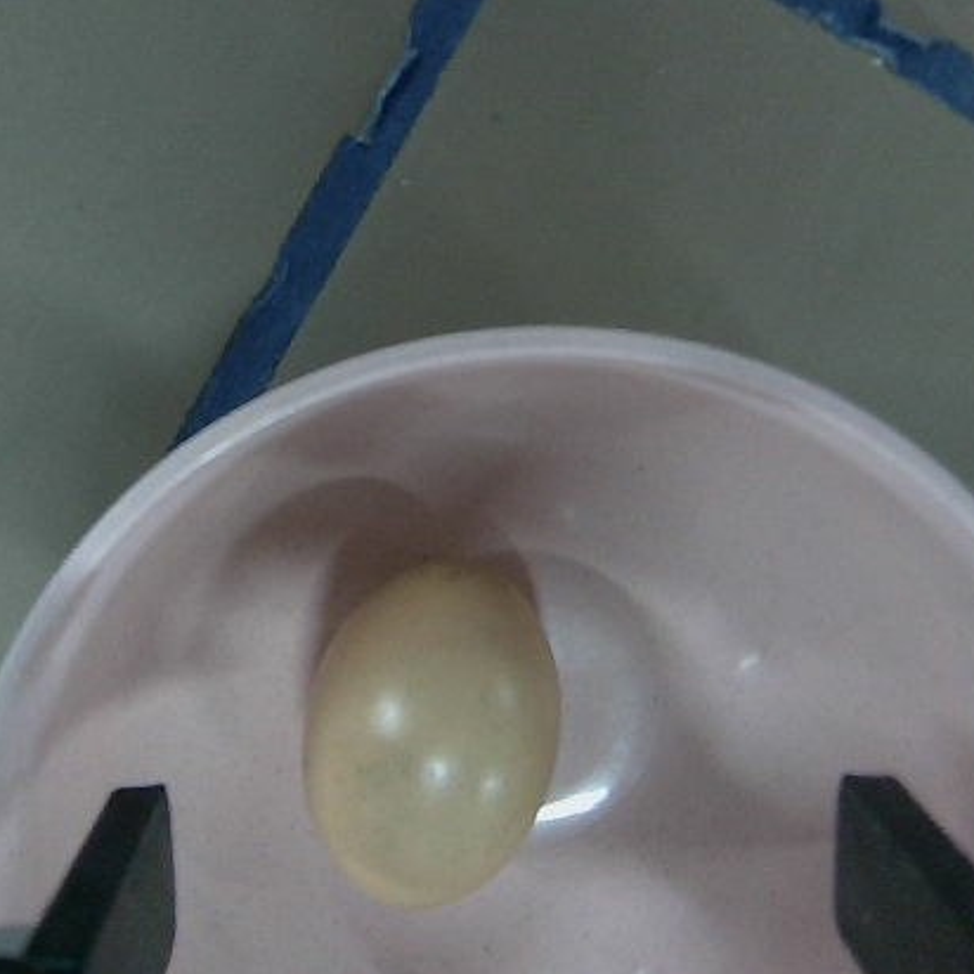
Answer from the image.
### How far away along the pointing direction is the pink bowl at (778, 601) from the gripper fingertips?
[A] 2.6cm
[B] 5.4cm
[C] 11.3cm
A

### What is the lateral distance, with direction, from the gripper tips to the pink bowl?
[A] 4.9cm right
[B] 4.9cm left
A

